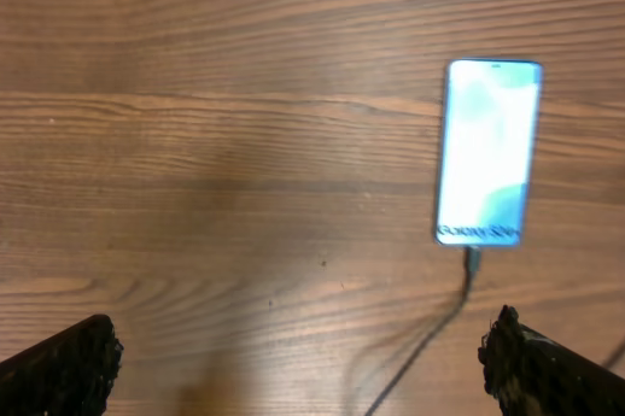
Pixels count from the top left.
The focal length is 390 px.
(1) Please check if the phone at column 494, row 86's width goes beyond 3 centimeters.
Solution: yes
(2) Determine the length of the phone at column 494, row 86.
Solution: It comes to about 15.6 centimeters.
